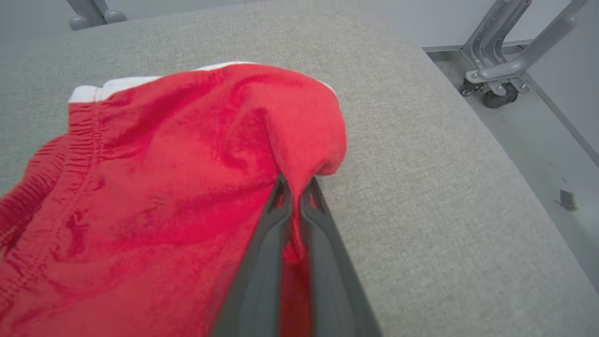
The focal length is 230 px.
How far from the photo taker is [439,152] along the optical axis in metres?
0.16

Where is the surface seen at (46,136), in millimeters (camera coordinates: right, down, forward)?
(-167, -19, 143)

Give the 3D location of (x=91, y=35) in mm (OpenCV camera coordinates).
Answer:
(-189, -119, 199)

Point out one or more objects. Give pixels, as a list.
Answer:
- garment [187,187]

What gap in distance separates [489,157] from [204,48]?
23.9cm

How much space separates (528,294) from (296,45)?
0.24 meters

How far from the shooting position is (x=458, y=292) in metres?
0.12

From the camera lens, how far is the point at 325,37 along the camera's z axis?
0.21m

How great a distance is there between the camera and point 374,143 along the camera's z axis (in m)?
0.16

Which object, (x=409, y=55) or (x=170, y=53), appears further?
(x=409, y=55)

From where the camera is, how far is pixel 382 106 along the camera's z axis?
0.18m

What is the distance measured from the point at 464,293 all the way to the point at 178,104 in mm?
210

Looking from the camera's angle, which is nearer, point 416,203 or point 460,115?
point 416,203

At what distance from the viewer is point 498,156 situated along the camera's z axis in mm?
161

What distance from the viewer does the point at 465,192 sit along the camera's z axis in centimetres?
14.8

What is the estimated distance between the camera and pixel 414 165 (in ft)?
0.51

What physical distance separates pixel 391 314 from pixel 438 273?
1.44 inches

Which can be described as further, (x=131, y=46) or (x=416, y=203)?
(x=131, y=46)
